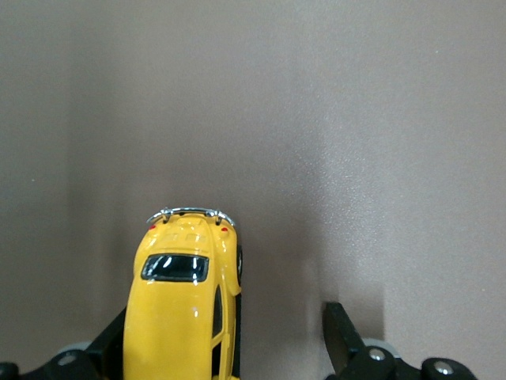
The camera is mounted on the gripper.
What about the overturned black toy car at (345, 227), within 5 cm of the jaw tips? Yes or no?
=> There isn't an overturned black toy car in this view.
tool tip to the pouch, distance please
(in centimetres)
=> I can't find the pouch in this picture.
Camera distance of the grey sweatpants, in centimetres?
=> I don't see any grey sweatpants in this image.
